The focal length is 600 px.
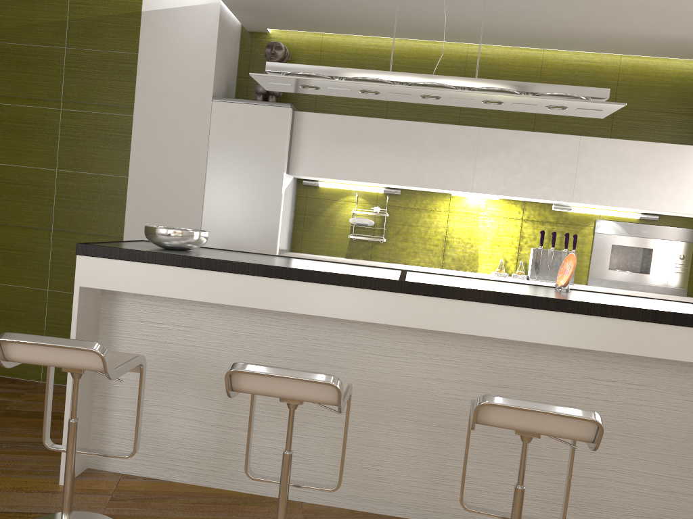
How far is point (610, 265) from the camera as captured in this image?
4193 mm

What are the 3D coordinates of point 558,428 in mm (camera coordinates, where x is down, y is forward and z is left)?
(543, 1931, -683)

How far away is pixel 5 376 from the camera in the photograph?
426cm

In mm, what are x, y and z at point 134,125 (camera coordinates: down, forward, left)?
(-908, 4057, 1434)

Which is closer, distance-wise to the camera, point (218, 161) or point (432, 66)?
point (218, 161)

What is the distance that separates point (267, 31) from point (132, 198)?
1.55 m

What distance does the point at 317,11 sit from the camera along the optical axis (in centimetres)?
382

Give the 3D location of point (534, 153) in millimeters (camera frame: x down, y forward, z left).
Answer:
(-689, 3903, -1226)

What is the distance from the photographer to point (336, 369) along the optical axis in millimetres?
2826

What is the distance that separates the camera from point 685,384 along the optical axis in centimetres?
265

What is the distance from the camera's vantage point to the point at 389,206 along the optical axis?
4359mm

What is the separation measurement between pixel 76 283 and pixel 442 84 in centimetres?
189

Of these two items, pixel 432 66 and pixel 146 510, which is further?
pixel 432 66

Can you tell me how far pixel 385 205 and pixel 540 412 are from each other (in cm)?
265

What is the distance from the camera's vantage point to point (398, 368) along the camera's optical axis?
110 inches

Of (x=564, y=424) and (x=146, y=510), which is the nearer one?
(x=564, y=424)

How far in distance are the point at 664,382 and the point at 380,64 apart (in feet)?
9.20

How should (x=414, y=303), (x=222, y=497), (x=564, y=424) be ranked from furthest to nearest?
(x=222, y=497) → (x=414, y=303) → (x=564, y=424)

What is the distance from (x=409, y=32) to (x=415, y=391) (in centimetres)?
250

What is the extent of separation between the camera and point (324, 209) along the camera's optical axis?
4415 mm

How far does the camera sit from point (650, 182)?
3830 millimetres

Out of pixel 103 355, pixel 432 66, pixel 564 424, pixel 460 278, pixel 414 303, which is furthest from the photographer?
pixel 432 66

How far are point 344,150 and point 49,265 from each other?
220cm
